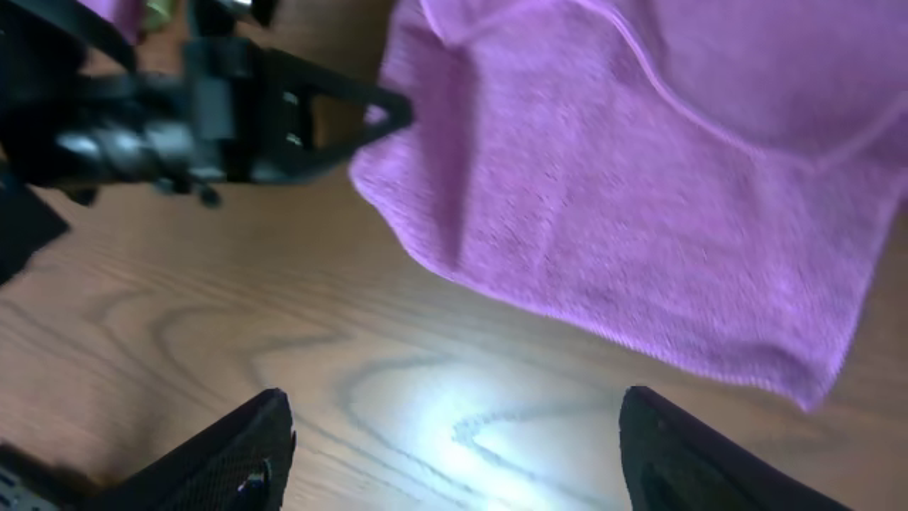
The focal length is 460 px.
Suppose you drive the end effector forward by 4 inches. Would you still come up short of the purple cloth located at (641,176)?
Yes.

Is the purple cloth located at (641,176) right of the gripper or left of it? Tell me briefly.
Right, judging by the image.

